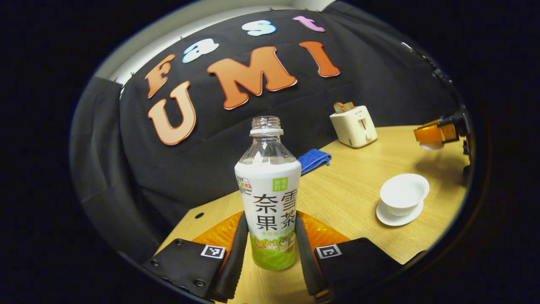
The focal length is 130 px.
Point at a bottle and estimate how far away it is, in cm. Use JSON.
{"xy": [267, 168], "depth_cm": 10.2}
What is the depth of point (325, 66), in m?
0.527
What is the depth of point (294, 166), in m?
0.108
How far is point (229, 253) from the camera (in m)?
0.068
